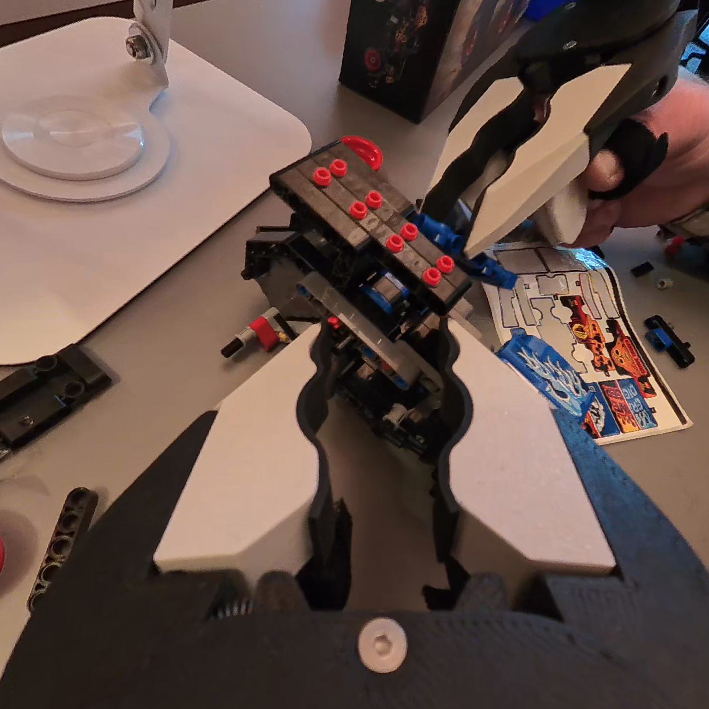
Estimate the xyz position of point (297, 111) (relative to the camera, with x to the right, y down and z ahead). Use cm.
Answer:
(-3.7, -17.0, 28.9)

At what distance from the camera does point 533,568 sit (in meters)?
0.058

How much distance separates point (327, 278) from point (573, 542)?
0.109m

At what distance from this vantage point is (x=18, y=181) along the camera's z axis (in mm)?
207

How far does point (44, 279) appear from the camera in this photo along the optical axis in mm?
192

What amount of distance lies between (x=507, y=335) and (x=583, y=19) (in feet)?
0.516

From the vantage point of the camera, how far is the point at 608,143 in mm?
173

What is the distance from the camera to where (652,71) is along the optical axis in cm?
15.2

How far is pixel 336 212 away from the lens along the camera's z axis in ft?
0.431

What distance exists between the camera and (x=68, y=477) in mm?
160

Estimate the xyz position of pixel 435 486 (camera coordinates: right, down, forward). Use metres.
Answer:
(0.038, 0.059, 0.176)

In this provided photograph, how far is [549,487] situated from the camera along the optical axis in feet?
0.231

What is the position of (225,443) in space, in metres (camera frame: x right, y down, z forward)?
(-0.026, 0.019, 0.086)

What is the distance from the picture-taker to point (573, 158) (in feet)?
0.520
